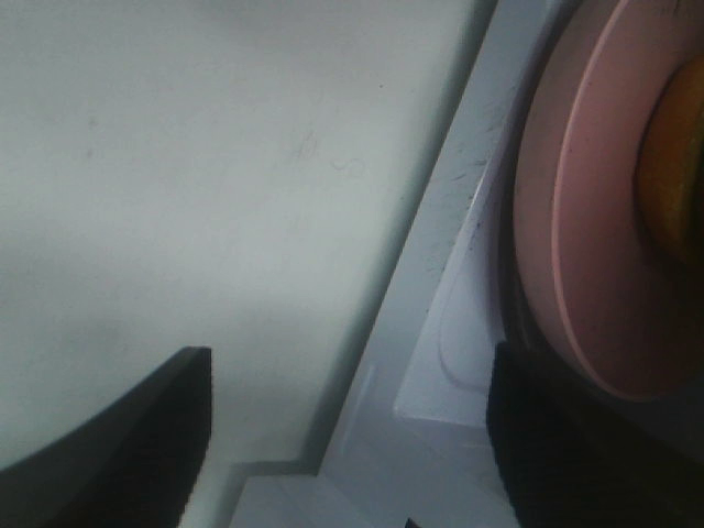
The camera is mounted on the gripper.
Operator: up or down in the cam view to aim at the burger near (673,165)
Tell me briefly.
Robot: Camera frame says up.
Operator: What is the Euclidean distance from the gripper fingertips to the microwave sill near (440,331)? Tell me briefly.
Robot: About 115 mm.
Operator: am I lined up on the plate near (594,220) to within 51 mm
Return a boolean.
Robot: False
